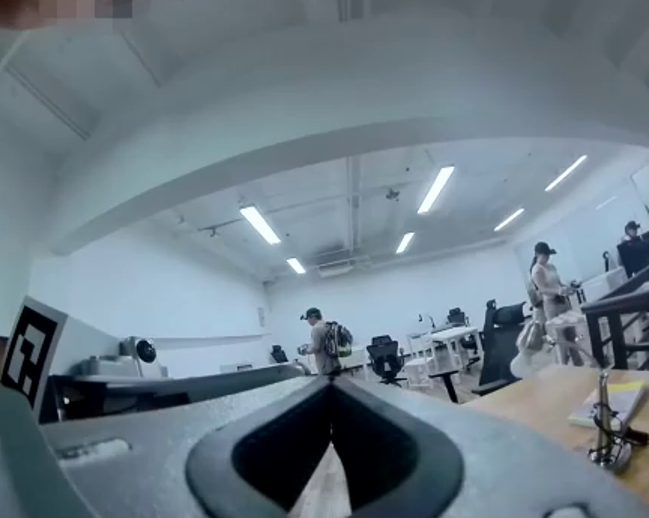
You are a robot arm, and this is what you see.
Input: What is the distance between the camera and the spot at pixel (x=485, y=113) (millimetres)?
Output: ~958 mm.
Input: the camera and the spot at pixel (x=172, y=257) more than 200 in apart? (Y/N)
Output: N.
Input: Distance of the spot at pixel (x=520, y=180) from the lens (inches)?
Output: ~164.9 in.
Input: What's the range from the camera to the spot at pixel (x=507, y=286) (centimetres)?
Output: ~486.8 cm.
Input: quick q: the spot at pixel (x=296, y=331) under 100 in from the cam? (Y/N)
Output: N.
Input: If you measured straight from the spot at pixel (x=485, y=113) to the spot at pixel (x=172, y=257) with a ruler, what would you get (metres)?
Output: ~3.906 m.
